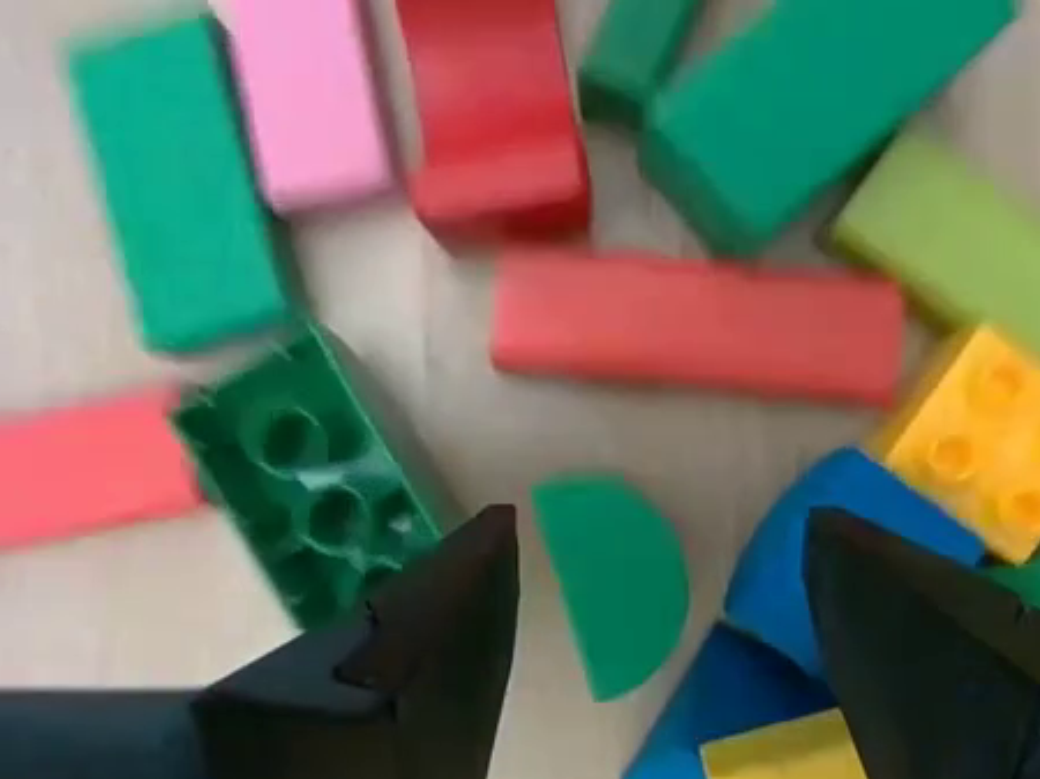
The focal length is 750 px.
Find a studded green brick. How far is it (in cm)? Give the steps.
Pixel: (313, 472)
Endpoints: (236, 526), (382, 433)
Span in the image = √((382 − 236)² + (526 − 433)²) = 173 px
Actual span ≈ 2.9 cm
Distance = focal length × actual span / span in the image = 750 × 2.9 / 173 = 12.6 cm
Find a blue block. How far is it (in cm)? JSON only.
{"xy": [775, 574], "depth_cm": 13.1}
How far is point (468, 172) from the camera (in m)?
0.12
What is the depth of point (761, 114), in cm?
12.2
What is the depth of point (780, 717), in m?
0.13
